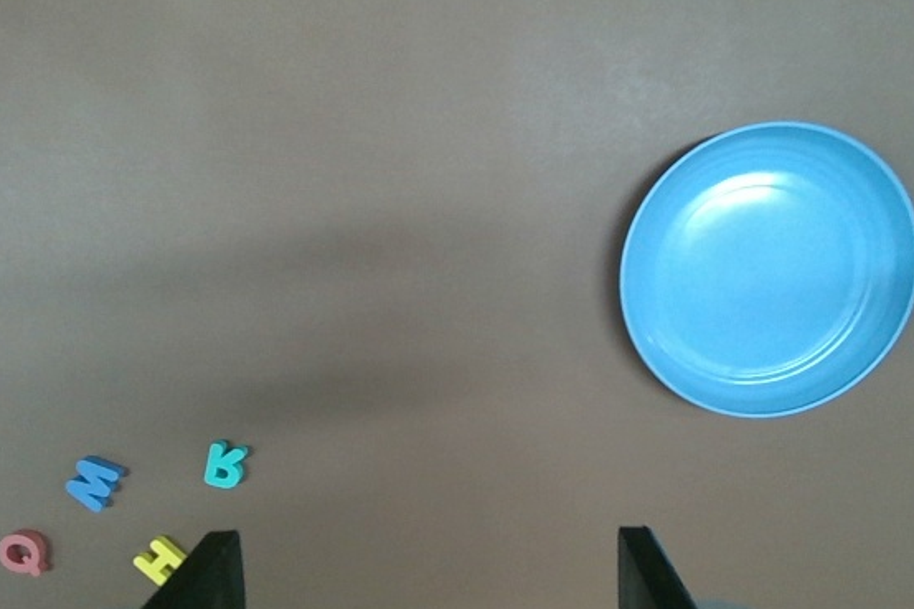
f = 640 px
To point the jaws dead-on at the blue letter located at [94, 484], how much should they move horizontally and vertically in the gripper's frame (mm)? left by 273 mm, down by 112 mm
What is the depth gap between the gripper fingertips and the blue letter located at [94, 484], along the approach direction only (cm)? approx. 30.6 cm
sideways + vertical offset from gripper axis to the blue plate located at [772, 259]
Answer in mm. right by 218 mm, up by 58 mm
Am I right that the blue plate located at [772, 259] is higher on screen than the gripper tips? yes
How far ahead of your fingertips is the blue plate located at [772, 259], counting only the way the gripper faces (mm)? approx. 278 mm
